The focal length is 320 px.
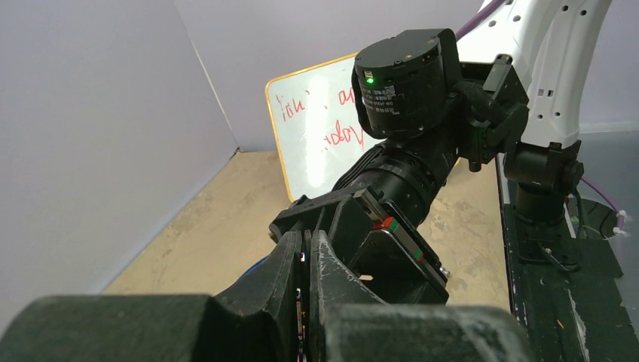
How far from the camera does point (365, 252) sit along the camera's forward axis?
7.41 inches

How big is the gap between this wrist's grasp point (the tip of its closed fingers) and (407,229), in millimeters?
64

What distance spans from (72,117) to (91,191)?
145 millimetres

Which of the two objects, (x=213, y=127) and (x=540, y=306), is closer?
(x=540, y=306)

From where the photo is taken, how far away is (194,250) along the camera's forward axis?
66.3 centimetres

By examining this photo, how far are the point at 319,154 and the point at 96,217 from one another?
18.45 inches

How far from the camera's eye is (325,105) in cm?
67.0

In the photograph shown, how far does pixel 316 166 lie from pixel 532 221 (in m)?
0.390

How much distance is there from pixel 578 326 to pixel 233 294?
0.447m

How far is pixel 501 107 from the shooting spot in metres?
0.247

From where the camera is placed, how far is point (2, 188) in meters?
0.518

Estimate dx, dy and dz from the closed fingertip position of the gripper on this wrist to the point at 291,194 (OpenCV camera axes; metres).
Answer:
(-0.061, -0.004, 0.526)

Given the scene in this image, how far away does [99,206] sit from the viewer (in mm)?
652

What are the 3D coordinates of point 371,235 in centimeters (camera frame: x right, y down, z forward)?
(2.5, 2.8, 17.5)

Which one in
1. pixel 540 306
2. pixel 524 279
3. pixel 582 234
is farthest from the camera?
pixel 582 234

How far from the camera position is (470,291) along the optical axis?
0.444 meters

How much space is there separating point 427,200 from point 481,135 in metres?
0.073

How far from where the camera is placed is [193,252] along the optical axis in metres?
0.658

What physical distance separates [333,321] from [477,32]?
12.46 inches

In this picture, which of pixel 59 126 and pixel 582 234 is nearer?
pixel 582 234

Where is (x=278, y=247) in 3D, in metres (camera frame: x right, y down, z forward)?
(-0.016, 0.023, 0.116)

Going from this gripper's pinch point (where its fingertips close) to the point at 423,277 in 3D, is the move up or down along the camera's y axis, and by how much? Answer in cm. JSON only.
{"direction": "down", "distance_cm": 2.7}

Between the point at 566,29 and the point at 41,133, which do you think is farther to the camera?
the point at 41,133

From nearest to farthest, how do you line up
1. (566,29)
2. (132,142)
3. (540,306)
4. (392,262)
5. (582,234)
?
(392,262) → (566,29) → (540,306) → (582,234) → (132,142)

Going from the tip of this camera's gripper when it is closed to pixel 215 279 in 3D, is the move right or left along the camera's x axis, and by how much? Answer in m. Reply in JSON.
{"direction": "left", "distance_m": 0.187}

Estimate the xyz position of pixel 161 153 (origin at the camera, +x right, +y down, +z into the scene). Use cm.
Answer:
(-39.6, -7.5, 78.5)

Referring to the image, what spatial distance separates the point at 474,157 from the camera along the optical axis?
10.20 inches
